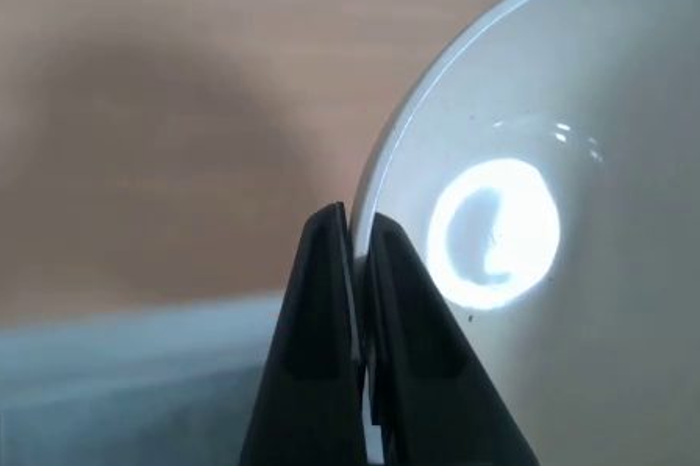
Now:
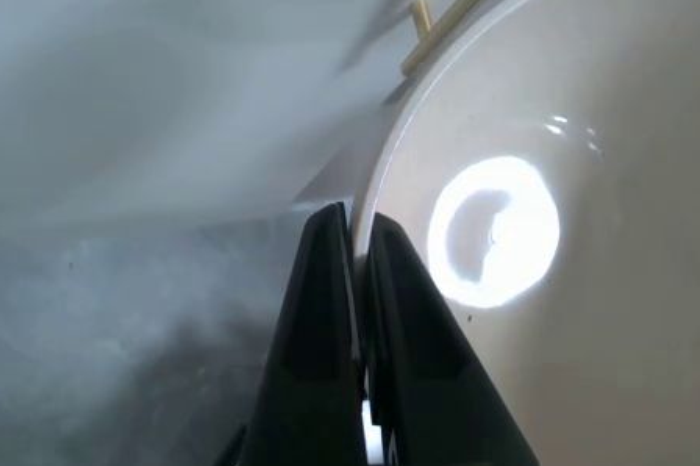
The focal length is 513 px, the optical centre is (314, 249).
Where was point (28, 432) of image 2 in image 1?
out of view
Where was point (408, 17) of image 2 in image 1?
hidden
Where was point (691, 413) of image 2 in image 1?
out of view
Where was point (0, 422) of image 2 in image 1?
out of view
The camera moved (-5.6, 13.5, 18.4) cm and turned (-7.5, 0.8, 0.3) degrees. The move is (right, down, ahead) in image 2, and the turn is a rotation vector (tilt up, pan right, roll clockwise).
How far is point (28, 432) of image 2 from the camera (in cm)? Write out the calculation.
Match in image 1: out of view, so can't triangulate
Depth: about 66.7 cm
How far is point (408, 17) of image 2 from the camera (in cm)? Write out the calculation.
Match in image 1: hidden, so can't triangulate
Depth: about 28.7 cm
